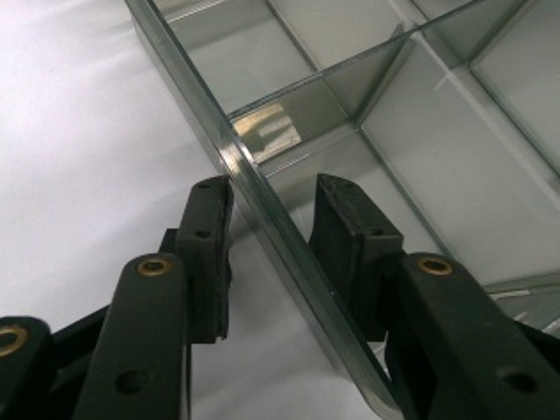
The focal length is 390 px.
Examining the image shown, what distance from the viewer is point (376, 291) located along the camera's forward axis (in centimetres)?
7.1

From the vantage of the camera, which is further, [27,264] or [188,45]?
[188,45]

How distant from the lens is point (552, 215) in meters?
0.080

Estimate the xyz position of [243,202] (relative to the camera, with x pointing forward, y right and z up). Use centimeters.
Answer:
(11.4, -1.1, 0.2)

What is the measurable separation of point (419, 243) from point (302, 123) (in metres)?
0.050

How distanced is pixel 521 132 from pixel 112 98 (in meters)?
0.134

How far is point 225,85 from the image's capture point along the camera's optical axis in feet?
0.411

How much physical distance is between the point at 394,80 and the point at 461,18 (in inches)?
0.80

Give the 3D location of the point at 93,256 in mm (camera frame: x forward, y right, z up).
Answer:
(104, -52, -13)

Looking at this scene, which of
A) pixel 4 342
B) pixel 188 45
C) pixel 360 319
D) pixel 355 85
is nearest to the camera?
pixel 4 342

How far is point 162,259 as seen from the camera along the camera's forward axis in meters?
0.063

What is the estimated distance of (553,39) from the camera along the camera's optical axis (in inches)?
4.36

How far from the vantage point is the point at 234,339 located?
103 millimetres

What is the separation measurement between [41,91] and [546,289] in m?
0.147

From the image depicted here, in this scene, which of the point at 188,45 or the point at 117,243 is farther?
the point at 188,45

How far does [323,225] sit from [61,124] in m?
0.088

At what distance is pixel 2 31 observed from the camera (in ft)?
0.396

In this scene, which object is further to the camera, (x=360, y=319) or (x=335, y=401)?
(x=335, y=401)

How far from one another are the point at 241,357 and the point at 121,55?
10.3 cm

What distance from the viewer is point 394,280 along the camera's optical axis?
2.70 inches

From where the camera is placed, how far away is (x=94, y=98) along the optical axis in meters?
0.118

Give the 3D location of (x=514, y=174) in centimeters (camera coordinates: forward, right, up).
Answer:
(8.3, 4.8, 0.7)

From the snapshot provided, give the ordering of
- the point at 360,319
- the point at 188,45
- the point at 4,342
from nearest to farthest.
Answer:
the point at 4,342 < the point at 360,319 < the point at 188,45
